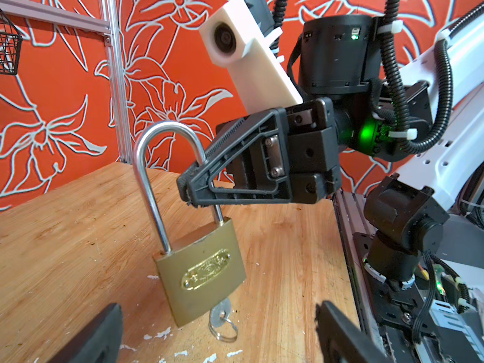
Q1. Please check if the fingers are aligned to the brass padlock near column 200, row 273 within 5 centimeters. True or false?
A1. True.

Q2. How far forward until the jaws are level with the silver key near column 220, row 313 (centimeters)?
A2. 13.9 centimeters.

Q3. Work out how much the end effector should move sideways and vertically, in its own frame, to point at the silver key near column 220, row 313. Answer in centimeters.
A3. Right by 0.6 centimeters, down by 19.7 centimeters.

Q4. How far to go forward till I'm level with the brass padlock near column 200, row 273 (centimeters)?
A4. 4.3 centimeters.

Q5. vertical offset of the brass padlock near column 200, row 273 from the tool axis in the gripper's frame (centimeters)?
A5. Down by 2.4 centimeters.

